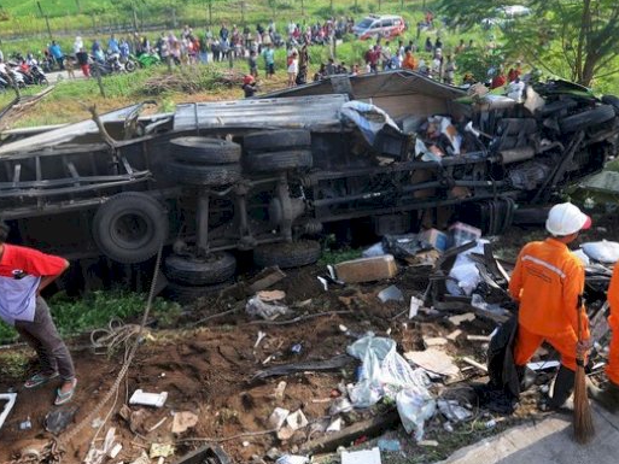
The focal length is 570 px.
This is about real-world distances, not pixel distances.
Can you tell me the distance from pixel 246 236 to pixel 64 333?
7.77 ft

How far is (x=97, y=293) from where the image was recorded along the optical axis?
704 cm

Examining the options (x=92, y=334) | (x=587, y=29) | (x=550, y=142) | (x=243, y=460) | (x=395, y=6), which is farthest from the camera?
(x=395, y=6)

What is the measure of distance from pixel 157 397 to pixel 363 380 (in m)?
1.74

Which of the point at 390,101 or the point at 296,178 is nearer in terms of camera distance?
the point at 296,178

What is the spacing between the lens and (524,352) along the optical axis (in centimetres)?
431

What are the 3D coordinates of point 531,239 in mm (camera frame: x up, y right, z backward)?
(-106, 3262, -8432)

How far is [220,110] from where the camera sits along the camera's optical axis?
773 cm

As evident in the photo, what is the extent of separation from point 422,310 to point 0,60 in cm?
2196

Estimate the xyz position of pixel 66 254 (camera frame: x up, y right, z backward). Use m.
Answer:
(-0.28, -2.99, -7.04)

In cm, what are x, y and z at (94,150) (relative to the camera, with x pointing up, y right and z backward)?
(101, -265, -704)

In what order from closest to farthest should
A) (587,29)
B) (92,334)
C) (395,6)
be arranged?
1. (92,334)
2. (587,29)
3. (395,6)

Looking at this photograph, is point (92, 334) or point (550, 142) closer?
point (92, 334)

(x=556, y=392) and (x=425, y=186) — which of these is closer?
(x=556, y=392)

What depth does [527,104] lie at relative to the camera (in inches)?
341

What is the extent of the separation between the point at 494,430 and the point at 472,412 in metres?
0.22

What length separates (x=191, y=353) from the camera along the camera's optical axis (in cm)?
541

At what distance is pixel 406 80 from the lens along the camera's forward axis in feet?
29.5

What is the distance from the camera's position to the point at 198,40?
87.2 ft

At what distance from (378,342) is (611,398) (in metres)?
1.89

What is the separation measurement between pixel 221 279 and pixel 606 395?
14.0 ft

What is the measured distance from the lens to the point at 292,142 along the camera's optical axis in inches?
277

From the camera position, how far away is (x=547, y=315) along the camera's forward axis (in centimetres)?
398
